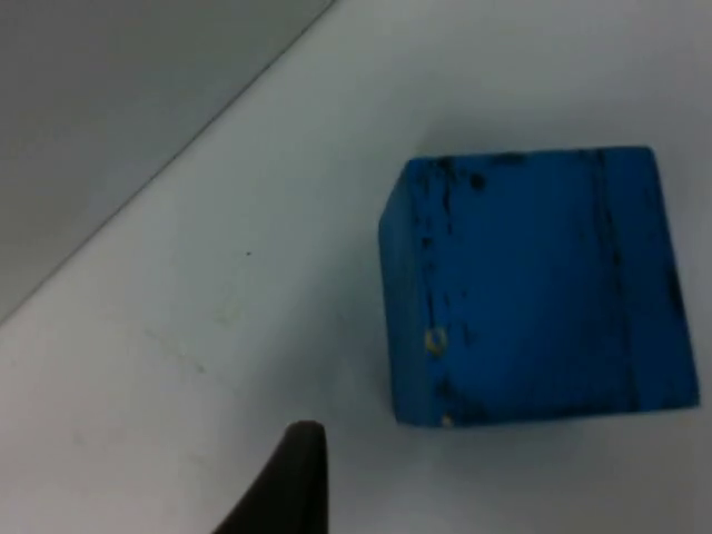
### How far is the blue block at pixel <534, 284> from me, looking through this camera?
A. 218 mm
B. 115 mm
B.

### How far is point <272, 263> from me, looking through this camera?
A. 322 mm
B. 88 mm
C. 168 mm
C.

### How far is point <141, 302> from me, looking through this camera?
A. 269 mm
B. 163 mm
B.

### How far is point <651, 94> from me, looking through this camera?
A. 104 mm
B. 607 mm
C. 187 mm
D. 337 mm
C.

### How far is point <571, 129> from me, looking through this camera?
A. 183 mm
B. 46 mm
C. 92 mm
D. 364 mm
A.

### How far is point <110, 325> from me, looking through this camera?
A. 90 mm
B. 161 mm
B.

